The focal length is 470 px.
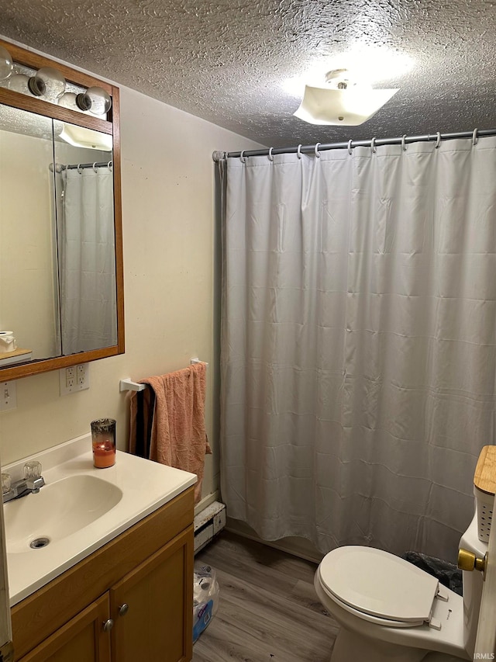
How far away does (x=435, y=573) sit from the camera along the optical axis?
6.64ft

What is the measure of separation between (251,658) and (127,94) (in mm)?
2327

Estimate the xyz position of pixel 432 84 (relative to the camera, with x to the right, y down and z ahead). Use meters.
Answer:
(0.69, -0.93, 1.77)

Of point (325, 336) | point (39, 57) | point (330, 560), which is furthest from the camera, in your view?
point (325, 336)

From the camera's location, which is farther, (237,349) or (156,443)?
(237,349)

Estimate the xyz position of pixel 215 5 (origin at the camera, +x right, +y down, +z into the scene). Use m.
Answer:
(-0.08, -0.84, 1.22)

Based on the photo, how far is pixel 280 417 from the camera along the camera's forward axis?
2.43 m

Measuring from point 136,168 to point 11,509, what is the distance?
135 centimetres

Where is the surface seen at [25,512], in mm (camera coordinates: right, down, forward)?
(-705, 575, 1496)

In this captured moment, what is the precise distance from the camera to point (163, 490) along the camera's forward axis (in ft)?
5.13

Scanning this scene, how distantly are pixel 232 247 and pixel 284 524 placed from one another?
148 centimetres

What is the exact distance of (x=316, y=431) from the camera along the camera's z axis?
7.69 feet

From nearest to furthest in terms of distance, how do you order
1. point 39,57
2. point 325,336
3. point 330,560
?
point 39,57 → point 330,560 → point 325,336

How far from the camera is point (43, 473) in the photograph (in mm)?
1663

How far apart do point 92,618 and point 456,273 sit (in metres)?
1.79

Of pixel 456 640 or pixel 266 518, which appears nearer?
pixel 456 640

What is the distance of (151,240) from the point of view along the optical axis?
6.76 ft

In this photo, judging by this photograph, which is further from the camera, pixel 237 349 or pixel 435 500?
pixel 237 349

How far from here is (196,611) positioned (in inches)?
78.9

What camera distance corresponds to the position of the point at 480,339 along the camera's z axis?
1.93m

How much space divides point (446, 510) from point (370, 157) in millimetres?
1603

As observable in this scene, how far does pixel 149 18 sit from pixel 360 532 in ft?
7.43

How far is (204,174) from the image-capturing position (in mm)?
2363
